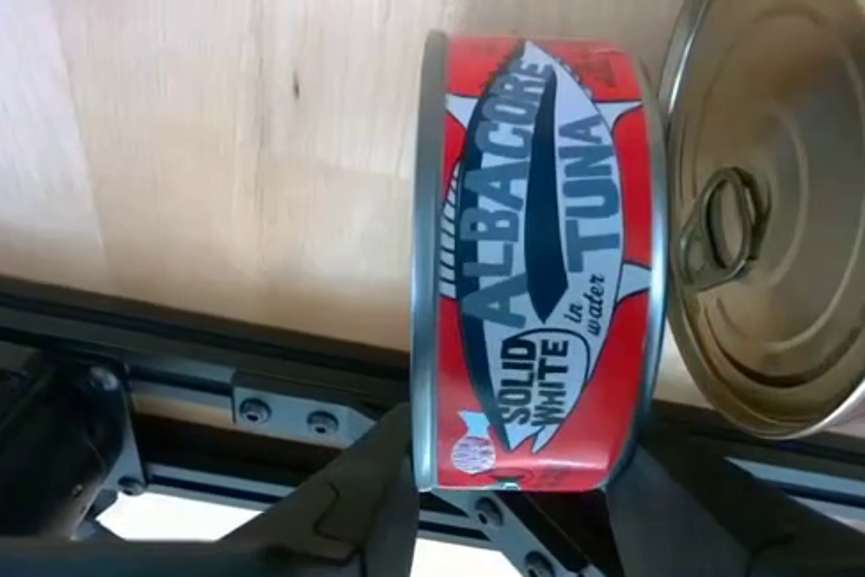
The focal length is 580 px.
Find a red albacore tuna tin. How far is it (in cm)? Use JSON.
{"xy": [539, 160], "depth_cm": 7.4}
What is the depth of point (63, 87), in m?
0.14
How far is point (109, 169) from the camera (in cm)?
15.4
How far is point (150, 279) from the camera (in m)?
0.18
